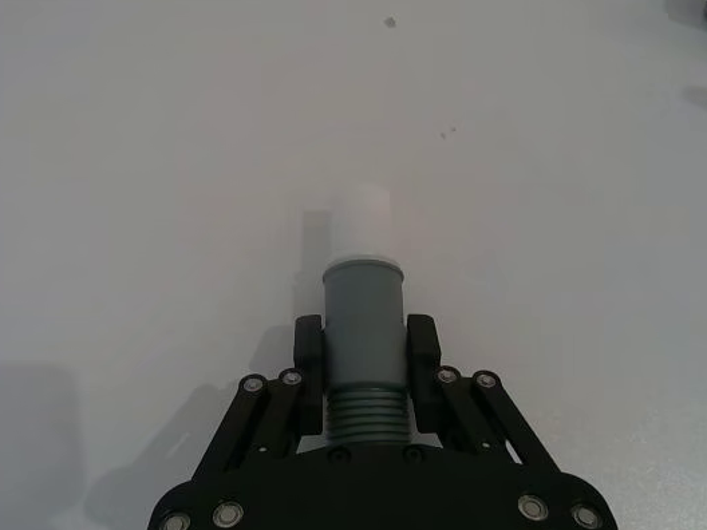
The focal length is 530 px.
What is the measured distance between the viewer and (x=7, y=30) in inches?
8.88

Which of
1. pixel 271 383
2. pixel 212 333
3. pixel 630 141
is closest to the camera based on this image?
pixel 271 383

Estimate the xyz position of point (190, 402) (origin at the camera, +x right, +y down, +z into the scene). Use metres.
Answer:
(-0.051, 0.043, 0.163)

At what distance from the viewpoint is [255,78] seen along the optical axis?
8.79 inches

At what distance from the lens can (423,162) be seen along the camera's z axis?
8.32 inches

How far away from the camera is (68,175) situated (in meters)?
0.195

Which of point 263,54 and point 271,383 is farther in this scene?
point 263,54

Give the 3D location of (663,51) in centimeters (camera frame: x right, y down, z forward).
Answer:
(14.6, -10.1, 25.0)

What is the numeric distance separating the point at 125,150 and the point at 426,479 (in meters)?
0.166

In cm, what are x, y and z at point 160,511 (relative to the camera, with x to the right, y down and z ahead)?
(-3.7, 4.8, 10.0)

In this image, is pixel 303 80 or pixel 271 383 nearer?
pixel 271 383

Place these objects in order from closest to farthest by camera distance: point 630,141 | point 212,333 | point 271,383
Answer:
point 271,383 → point 212,333 → point 630,141

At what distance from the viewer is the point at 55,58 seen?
0.220 metres

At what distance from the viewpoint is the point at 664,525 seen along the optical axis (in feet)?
0.506

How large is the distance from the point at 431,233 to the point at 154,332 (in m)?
0.103

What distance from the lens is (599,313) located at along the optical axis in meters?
0.186

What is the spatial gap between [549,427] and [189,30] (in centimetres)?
21.7

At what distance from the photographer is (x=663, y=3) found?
0.264 m

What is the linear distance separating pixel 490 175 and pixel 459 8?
9.9cm

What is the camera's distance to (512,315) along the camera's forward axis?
0.184 meters

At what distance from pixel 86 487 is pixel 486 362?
12.9cm

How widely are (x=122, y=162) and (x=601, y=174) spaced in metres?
0.189

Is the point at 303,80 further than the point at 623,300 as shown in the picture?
Yes
